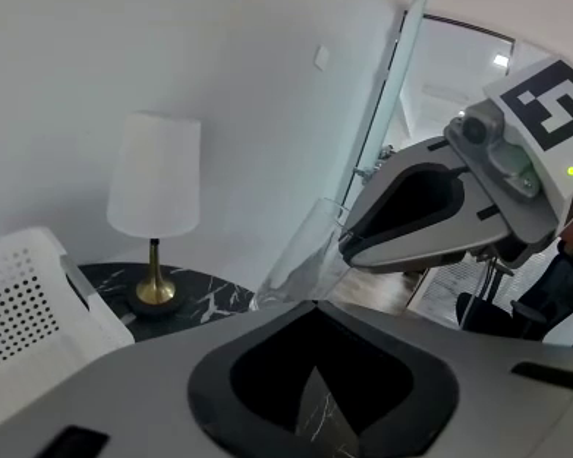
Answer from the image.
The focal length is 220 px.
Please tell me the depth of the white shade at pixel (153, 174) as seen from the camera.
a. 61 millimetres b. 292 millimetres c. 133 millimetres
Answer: b
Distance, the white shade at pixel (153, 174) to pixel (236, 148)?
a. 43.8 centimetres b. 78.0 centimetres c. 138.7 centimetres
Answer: a
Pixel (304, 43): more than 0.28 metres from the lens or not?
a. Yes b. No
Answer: a
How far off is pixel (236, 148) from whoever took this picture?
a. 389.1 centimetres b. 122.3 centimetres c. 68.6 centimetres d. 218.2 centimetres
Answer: c
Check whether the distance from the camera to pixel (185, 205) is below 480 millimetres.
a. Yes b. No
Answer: a
